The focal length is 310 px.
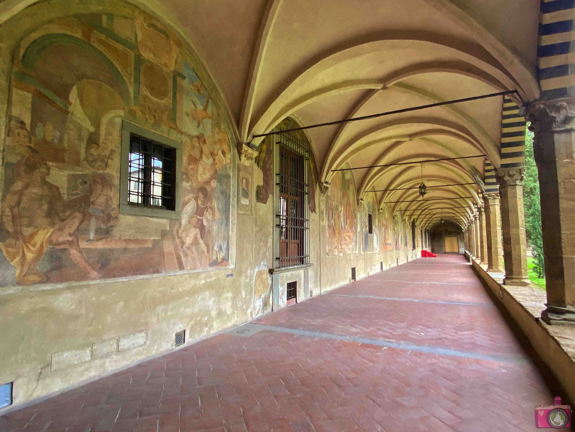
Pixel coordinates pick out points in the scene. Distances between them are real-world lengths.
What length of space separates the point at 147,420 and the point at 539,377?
425 centimetres

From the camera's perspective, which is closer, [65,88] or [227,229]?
[65,88]

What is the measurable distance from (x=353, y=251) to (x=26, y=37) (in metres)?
12.9

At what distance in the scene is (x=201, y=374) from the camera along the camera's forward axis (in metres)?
3.83

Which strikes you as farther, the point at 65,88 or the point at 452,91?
the point at 452,91

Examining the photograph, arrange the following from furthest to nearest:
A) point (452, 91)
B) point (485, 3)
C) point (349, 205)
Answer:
point (349, 205) → point (452, 91) → point (485, 3)

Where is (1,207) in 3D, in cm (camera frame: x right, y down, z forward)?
(-273, -8, 300)

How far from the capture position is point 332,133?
33.0 feet

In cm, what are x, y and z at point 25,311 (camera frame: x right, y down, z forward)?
(-262, 95, 314)

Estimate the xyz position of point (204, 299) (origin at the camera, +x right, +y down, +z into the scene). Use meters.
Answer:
(-1.43, 1.45, 5.44)

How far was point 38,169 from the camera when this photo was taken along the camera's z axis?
3.29 metres

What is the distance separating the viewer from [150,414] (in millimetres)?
2902

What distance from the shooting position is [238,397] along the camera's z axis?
3215 millimetres

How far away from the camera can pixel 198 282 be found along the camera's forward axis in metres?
5.30

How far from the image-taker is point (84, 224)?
3.68 meters

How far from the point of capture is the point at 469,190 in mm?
18141

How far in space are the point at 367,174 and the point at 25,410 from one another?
13757mm

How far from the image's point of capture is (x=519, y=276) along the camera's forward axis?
798 cm

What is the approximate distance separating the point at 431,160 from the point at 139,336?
955 centimetres

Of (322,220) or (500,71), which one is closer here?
(500,71)

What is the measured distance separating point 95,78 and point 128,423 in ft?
12.5

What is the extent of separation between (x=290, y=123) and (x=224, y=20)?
389 centimetres

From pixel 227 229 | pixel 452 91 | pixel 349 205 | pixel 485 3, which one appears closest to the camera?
pixel 485 3
